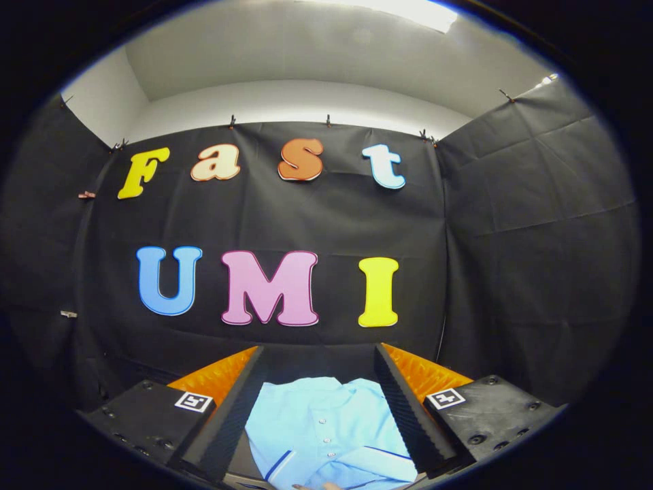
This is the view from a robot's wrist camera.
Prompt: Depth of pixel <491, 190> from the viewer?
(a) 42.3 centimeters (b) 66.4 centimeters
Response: (b)

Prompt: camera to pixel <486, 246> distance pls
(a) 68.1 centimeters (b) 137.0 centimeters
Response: (a)

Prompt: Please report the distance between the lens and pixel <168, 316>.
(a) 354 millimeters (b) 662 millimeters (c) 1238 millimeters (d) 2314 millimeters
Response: (b)

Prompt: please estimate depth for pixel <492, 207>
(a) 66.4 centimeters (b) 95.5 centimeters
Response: (a)

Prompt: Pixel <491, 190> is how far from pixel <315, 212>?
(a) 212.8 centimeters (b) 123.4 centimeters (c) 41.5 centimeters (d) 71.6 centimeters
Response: (d)

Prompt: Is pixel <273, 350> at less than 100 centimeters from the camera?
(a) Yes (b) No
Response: (a)

